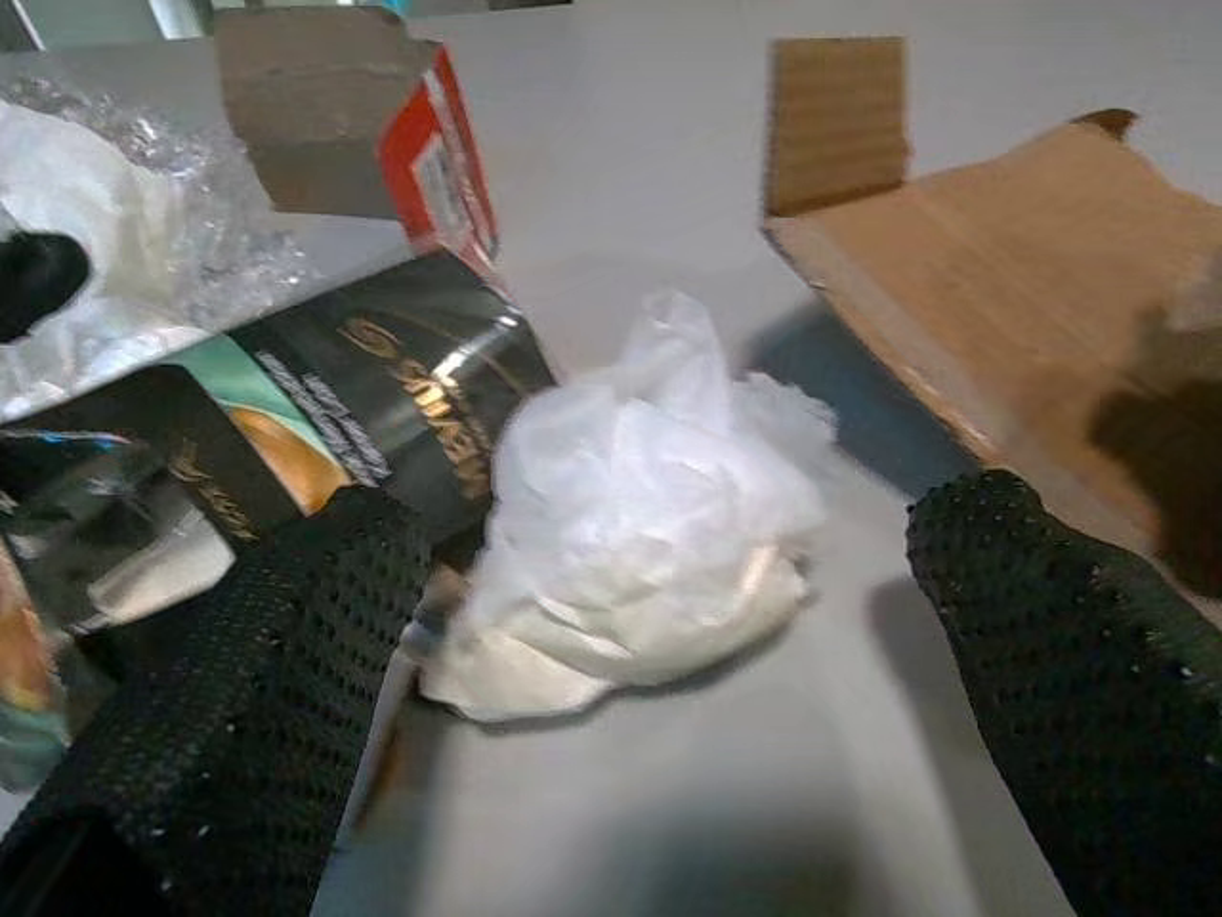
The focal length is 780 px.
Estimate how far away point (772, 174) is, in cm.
13.3
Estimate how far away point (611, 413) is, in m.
0.113
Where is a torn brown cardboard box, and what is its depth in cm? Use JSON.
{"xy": [1028, 287], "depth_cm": 15.7}
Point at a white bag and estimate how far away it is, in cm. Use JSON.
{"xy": [652, 526], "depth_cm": 10.5}
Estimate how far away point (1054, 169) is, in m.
0.188
